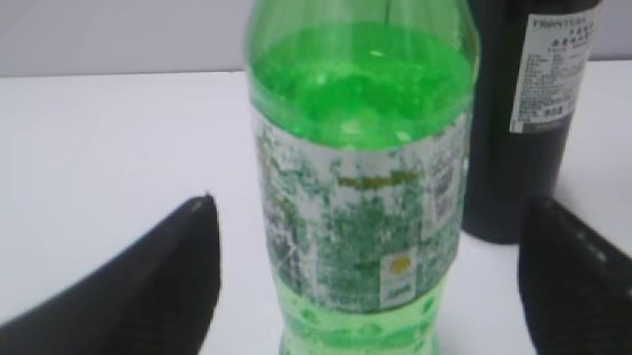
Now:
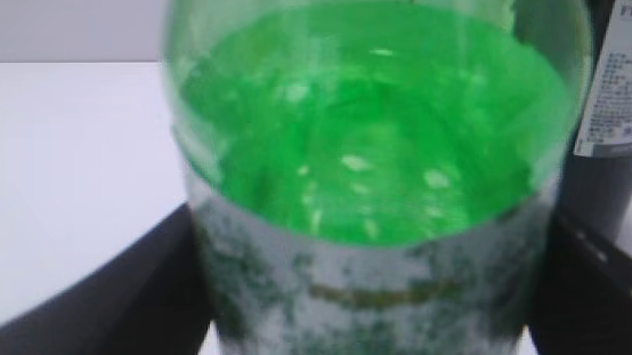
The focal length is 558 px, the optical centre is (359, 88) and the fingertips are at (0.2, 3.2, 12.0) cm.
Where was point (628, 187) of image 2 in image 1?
[555, 159]
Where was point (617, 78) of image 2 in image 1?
[535, 72]
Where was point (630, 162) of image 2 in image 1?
[554, 138]
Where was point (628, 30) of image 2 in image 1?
[539, 37]
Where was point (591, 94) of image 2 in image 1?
[517, 85]
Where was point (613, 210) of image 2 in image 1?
[546, 176]
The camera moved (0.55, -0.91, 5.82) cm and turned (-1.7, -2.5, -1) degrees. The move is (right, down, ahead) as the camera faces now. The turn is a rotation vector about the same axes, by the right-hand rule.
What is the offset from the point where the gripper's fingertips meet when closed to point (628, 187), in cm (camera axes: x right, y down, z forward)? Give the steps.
In image 1: (555, 159)
Lens distortion: small
Corrected for the turn = (555, 159) rotated by (1.7, 2.5, 1) degrees = (581, 147)
Shift in x = 581 - 628 = -47 px
Pixels from centre = 581 - 359 = 222 px
Depth = (focal length * move right - pixels from centre * move ahead) / shift = (558 * 0.55 - 222 * 5.82) / (-47) = (306.9 - 1292.04) / (-47) = -985.14 / (-47) = 21.0 cm
Right of the camera ≈ 9.9 cm
Down from the camera ≈ 3.7 cm
From the fingertips = (right, down, depth) - fingertips = (9.9, 3.7, 21.0) - (0.2, 3.2, 12.0) = (9.7, 0.5, 9.0) cm
Between the fingers? no
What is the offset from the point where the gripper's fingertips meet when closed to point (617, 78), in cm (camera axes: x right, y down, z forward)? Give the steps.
In image 1: (535, 72)
Lens distortion: small
Corrected for the turn = (535, 72) rotated by (1.7, 2.5, 1) degrees = (563, 58)
Shift in x = 563 - 617 = -54 px
Pixels from centre = 563 - 359 = 204 px
Depth = (focal length * move right - pixels from centre * move ahead) / shift = (558 * 0.55 - 204 * 5.82) / (-54) = (306.9 - 1187.28) / (-54) = -880.38 / (-54) = 16.3 cm
Right of the camera = (x - centre x) * depth / focal length = (617 - 359) * 16.3 / 558 = 7.5 cm
Down from the camera = (y - centre y) * depth / focal length = (78 - 88) * 16.3 / 558 = -0.3 cm
From the fingertips = (right, down, depth) - fingertips = (7.5, -0.3, 16.3) - (0.2, 3.2, 12.0) = (7.3, -3.5, 4.3) cm
Between the fingers? no
